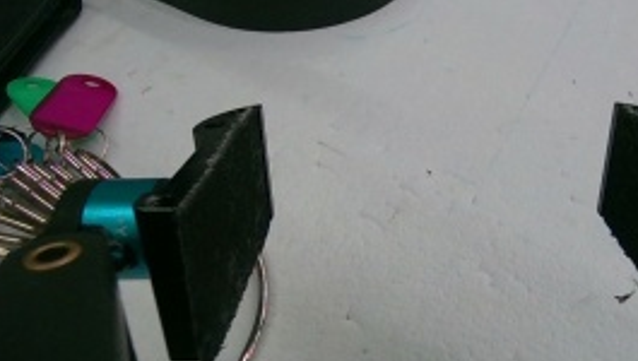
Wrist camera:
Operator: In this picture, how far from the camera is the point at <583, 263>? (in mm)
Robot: 170 mm
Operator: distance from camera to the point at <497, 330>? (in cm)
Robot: 16 cm
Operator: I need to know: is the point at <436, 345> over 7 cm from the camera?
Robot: yep
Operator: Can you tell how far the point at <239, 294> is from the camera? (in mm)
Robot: 97 mm
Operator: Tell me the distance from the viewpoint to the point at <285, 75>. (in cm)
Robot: 24 cm
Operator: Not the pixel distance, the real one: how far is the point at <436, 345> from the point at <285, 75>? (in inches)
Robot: 5 in
